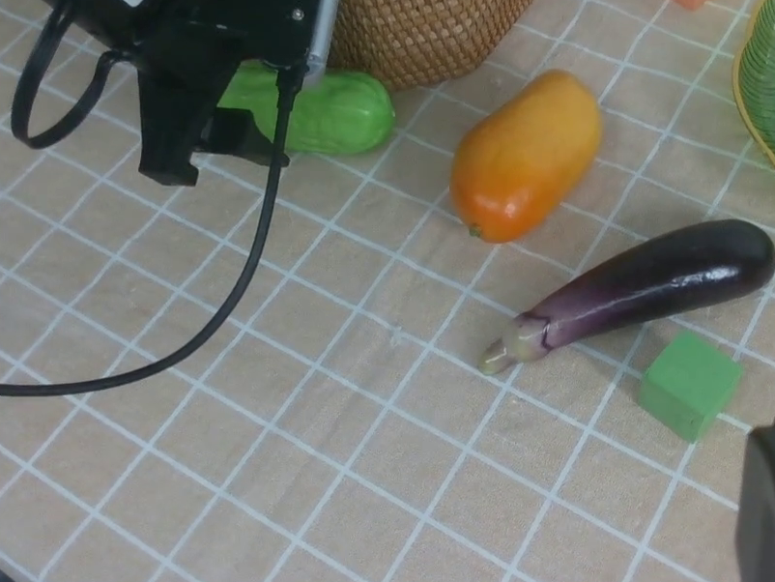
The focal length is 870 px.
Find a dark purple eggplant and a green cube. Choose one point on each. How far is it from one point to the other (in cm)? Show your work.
Dark purple eggplant: at (703, 265), depth ≈ 45.2 cm
Green cube: at (694, 373), depth ≈ 41.9 cm
Offset in the image plane ≈ 5.4 cm
Depth offset = 45.2 − 41.9 = 3.3 cm
Straight-line distance = √(offset in the image plane² + depth offset²) = √(5.4² + 3.3²) = 6.3 cm
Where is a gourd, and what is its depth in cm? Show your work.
Pixel: (527, 151)
Opposite edges: (485, 117), (565, 197)
Apparent size = √((565 − 485)² + (197 − 117)²) = 113 px
True size ≈ 6.4 cm
Depth = focal length × true size ÷ apparent size = 870 × 6.4 ÷ 113 = 49.3 cm
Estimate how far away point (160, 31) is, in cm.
38.3
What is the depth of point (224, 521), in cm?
43.2
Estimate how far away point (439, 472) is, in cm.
44.0
